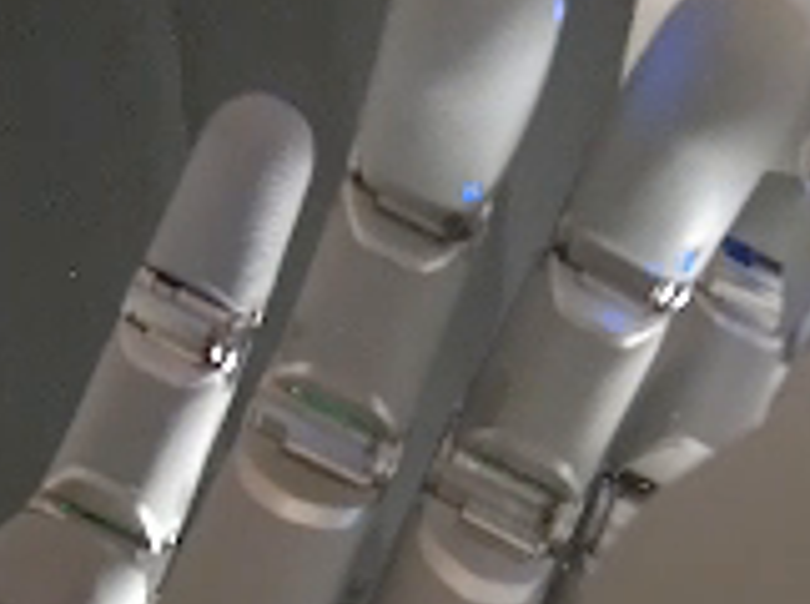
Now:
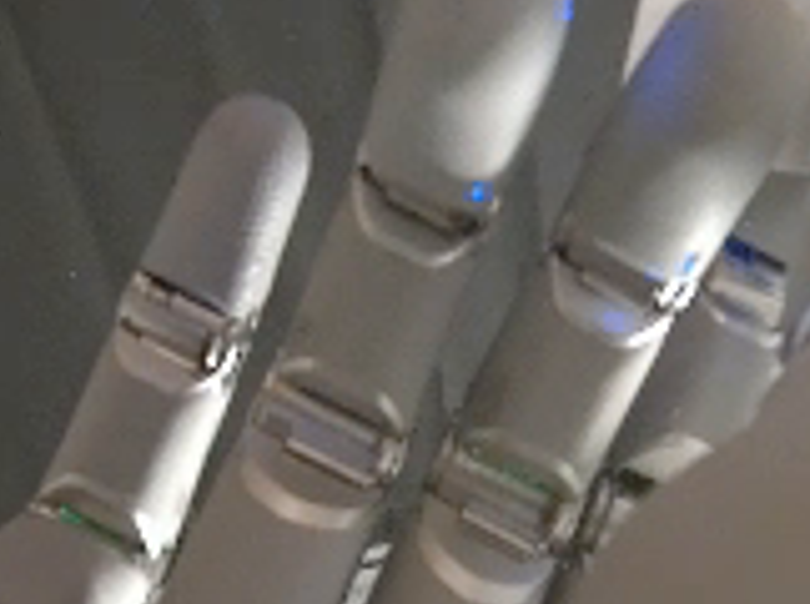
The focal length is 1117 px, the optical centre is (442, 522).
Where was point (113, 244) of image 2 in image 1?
hidden
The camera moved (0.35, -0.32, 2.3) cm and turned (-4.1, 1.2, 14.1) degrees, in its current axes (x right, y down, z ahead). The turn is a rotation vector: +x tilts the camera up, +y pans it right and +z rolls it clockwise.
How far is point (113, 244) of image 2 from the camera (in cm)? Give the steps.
Same point in image 1: hidden, so can't triangulate
Depth by eye ≈ 71.1 cm
